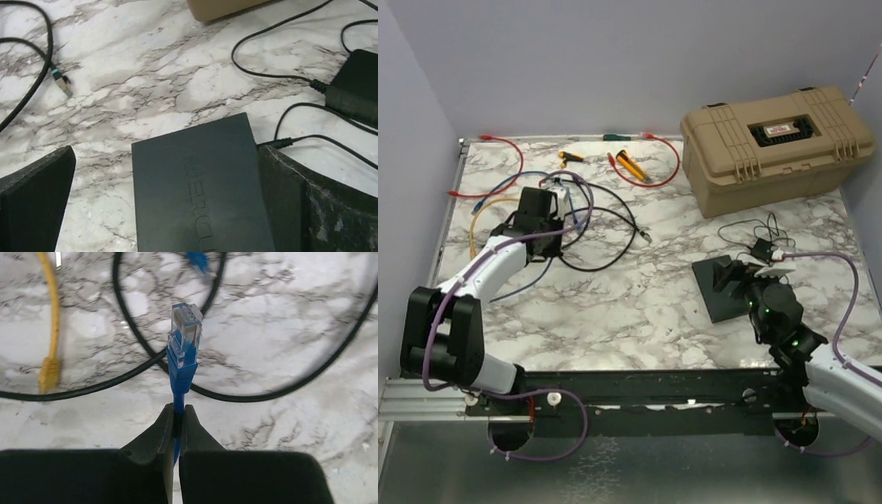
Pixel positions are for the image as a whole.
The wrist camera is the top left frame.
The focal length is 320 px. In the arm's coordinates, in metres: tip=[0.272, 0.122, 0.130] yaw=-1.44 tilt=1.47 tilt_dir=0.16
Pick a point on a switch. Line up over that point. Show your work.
Switch: at (202, 216)
Where the gripper would land: (211, 211)
Offset right in the image ≈ -0.006 m
Offset up in the image ≈ -0.003 m
Image right, in the arm's axes = (cos(yaw), sin(yaw)) = (cos(-1.44), sin(-1.44)) = (0.130, -0.991)
Image up, in the arm's axes = (-sin(yaw), cos(yaw)) = (0.991, 0.130)
Move = offset right × image right + offset up × image up = -0.006 × (0.130, -0.991) + (-0.003) × (0.991, 0.130) = (-0.004, 0.006) m
New position = tip + move = (0.272, 0.122) + (-0.004, 0.006) = (0.268, 0.128) m
Distance to move = √((-0.004)² + 0.006²) = 0.007 m
Lined up to begin with (within 0.02 m)? 0.007 < 0.02, so yes
